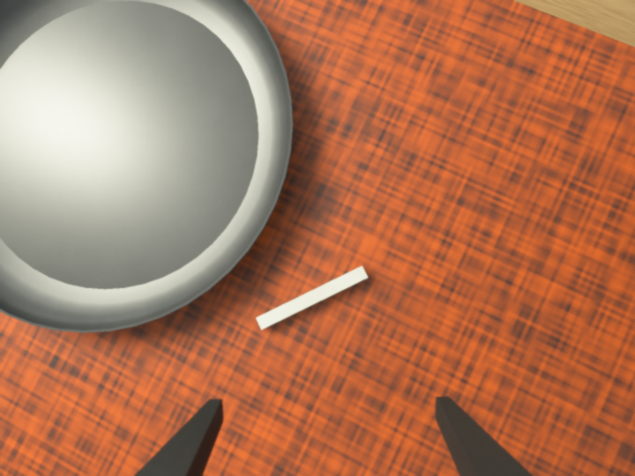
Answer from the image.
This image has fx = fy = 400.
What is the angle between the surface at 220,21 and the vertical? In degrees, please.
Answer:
70
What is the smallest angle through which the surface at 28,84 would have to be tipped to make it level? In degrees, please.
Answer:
0
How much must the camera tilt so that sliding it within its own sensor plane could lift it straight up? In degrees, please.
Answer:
83
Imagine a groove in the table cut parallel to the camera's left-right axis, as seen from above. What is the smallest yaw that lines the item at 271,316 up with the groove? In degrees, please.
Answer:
26
